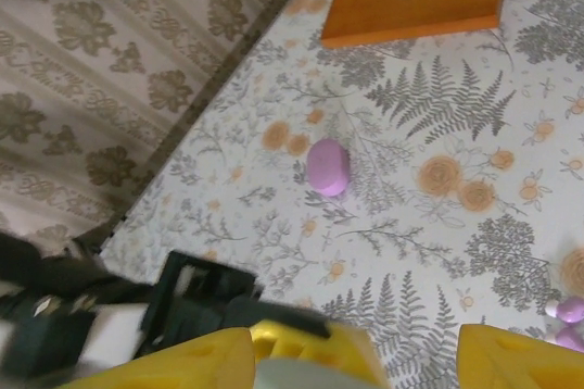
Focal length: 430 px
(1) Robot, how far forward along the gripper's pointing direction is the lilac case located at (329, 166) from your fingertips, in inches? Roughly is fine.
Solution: 13 inches
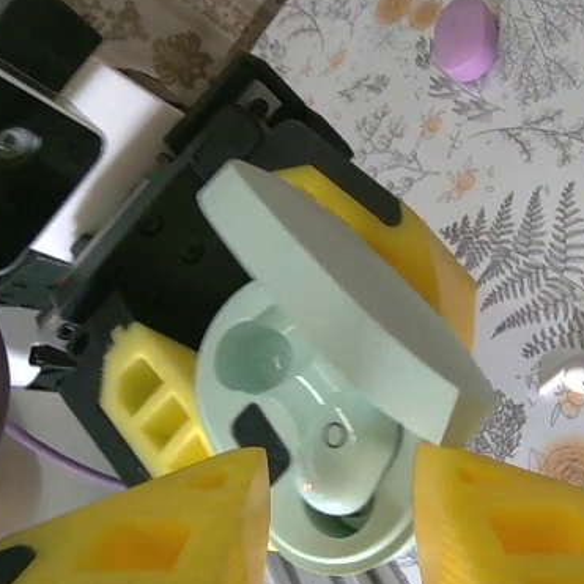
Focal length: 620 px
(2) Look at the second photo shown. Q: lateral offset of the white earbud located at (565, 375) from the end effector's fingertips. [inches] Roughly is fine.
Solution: Right: 5 inches
